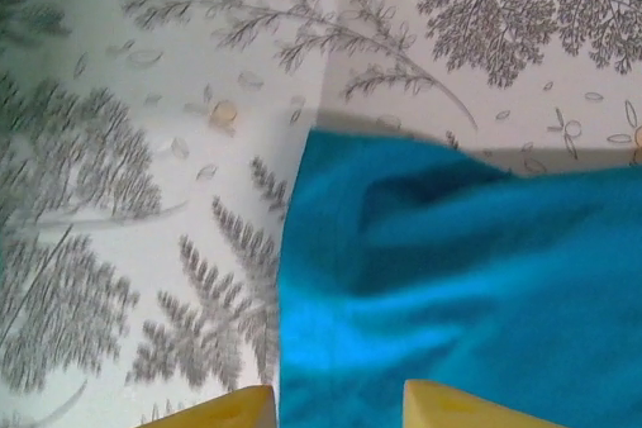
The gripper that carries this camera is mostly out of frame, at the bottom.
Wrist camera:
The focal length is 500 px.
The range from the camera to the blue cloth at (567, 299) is 7.4 in.
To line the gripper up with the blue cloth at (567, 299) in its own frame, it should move 3.5 in to the right and 1.4 in down.
